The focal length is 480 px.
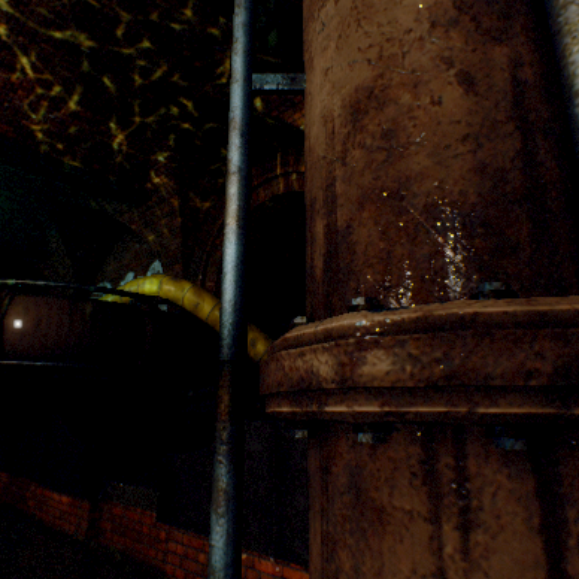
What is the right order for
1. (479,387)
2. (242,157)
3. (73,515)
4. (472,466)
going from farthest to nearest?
1. (73,515)
2. (242,157)
3. (472,466)
4. (479,387)

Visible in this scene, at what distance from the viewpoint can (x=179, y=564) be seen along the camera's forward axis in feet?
15.3

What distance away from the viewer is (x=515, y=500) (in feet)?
3.34

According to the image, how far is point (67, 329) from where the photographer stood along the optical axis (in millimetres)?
6335

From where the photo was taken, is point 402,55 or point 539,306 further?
point 402,55

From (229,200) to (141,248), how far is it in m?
10.2

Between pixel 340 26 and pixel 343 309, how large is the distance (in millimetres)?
951

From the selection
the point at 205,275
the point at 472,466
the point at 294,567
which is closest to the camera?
the point at 472,466

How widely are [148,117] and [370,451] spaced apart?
721 centimetres

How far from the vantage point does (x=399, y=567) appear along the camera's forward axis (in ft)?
3.54

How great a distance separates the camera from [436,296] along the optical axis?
3.82 feet

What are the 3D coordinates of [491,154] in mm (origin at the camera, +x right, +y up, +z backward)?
(501, 340, -1208)

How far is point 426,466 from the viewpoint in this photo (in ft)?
3.59

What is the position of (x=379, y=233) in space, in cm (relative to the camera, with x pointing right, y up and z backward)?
(24, 15, -127)

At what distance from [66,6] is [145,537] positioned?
20.0ft

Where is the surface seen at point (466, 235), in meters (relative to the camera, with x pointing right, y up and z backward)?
(0.42, 0.13, -1.17)

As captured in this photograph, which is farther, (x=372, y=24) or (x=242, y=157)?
(x=242, y=157)

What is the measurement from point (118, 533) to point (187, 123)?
586 cm

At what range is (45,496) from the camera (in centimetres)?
707

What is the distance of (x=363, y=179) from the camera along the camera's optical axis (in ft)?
4.41

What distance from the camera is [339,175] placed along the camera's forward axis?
1441 mm

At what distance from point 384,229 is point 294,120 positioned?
227 inches

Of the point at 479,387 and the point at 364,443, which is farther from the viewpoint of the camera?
the point at 364,443
